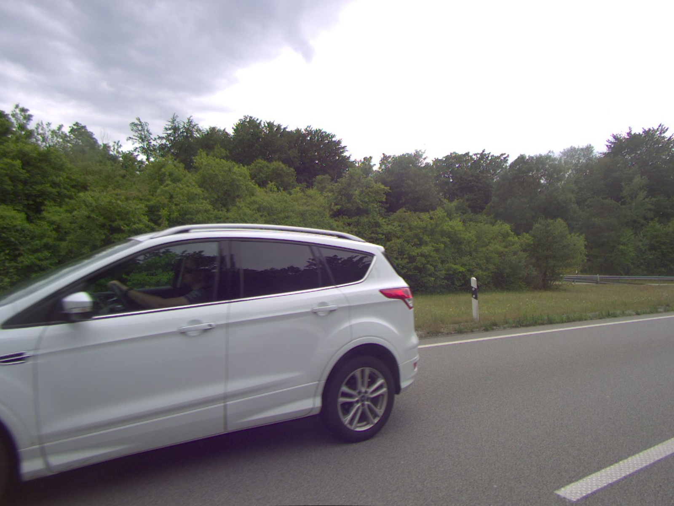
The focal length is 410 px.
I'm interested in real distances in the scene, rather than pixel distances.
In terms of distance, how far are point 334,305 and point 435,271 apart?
1095 millimetres

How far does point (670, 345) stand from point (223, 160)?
17244mm

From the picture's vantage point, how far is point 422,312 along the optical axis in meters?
3.77

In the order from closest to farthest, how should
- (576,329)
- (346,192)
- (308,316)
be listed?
(308,316) < (576,329) < (346,192)

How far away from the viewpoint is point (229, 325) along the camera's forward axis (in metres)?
2.82

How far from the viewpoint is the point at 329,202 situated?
2314 centimetres

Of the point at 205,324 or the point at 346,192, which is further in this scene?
the point at 346,192

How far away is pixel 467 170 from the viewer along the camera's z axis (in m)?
65.5

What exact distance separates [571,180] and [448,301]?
230ft

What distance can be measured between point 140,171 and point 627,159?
7320 centimetres

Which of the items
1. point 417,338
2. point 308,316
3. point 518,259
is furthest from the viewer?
point 518,259

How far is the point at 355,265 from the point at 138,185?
52.1 feet

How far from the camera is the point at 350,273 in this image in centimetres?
348

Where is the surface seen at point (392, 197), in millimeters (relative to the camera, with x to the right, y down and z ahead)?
(8391, -8178, 63448)

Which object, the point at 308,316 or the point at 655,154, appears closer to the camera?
the point at 308,316

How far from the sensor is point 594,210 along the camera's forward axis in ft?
163

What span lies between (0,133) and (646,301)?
2409cm

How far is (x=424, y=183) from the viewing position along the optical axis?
60.5 m

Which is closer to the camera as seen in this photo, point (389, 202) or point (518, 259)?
point (518, 259)

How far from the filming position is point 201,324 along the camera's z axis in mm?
2759

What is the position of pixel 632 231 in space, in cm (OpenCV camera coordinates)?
(4067, -280, 5818)

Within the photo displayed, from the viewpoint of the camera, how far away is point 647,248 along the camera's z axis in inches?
1904

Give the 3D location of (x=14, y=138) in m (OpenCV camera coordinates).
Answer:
(-12.49, -4.22, 15.73)
